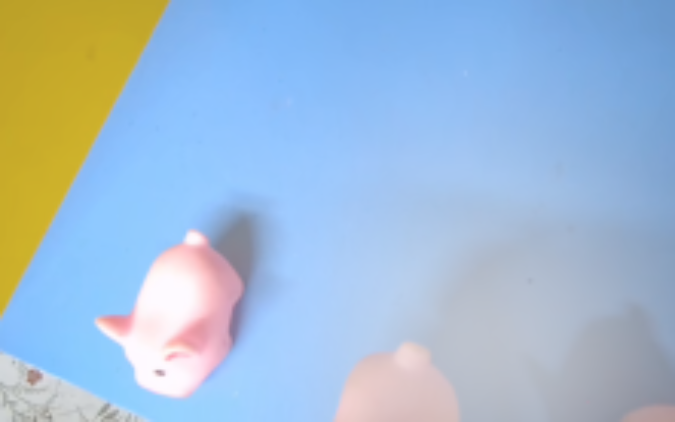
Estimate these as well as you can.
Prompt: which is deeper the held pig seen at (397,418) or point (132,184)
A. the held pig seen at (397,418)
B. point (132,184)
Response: B

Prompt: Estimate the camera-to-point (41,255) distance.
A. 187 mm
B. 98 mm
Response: A

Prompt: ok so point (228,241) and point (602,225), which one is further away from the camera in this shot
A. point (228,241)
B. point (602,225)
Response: A

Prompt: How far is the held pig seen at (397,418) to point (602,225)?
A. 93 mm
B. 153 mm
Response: A

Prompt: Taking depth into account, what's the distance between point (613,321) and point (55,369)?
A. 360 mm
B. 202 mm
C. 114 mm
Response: B

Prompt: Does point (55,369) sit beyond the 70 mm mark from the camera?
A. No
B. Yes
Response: B

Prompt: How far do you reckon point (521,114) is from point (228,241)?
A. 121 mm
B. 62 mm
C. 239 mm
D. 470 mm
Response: A

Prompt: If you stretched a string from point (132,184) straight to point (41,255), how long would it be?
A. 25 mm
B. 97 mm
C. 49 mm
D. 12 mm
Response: C

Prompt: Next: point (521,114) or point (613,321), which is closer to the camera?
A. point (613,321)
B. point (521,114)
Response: A

